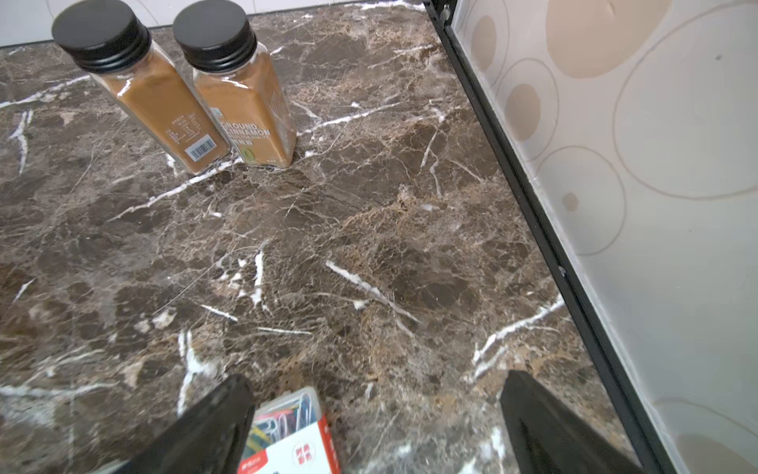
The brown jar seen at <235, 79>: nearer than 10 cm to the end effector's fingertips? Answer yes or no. no
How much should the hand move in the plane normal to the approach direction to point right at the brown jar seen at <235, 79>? 9.0 cm to the left and 9.5 cm up
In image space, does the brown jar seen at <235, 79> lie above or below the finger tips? above
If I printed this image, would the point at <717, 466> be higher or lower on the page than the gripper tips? lower
